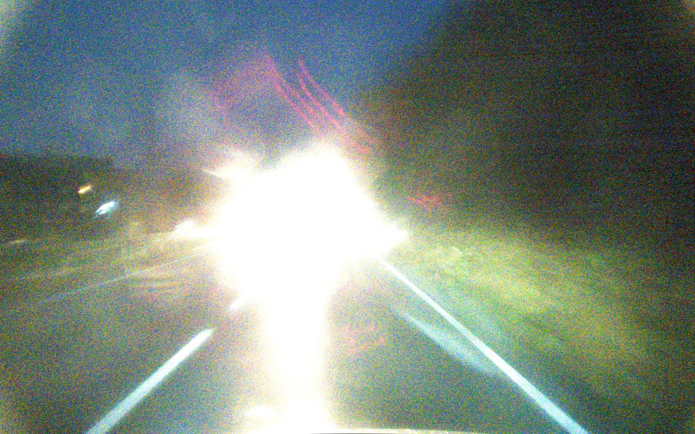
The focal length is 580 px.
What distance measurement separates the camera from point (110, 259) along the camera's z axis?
17557 millimetres

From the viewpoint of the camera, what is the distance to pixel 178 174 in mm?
25715

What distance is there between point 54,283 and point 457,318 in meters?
8.95

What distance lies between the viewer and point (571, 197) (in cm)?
1316

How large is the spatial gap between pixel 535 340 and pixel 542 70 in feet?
32.2

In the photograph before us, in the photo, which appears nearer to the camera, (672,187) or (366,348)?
(366,348)

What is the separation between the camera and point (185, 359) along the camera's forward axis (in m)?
6.27

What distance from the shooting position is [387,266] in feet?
58.5

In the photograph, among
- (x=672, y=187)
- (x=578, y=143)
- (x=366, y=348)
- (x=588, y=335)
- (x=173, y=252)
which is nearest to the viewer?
(x=366, y=348)

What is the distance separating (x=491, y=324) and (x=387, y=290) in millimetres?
4051

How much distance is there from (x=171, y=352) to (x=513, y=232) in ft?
40.5

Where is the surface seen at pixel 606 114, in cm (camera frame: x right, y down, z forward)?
(584, -218, 1346)

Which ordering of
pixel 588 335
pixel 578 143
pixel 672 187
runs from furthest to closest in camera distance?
pixel 578 143 → pixel 672 187 → pixel 588 335

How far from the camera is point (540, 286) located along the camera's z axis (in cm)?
1068

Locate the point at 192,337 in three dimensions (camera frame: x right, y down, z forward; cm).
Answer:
(-197, 144, 715)

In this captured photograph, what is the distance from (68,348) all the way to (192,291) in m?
4.95

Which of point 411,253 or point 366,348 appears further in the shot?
point 411,253

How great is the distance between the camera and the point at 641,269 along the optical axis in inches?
362

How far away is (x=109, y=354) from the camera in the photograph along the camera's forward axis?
638 centimetres

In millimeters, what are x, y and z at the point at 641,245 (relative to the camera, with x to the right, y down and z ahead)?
(4854, 519, 9846)

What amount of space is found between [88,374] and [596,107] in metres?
13.3

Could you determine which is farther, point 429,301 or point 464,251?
point 464,251

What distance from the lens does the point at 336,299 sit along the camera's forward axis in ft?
34.9
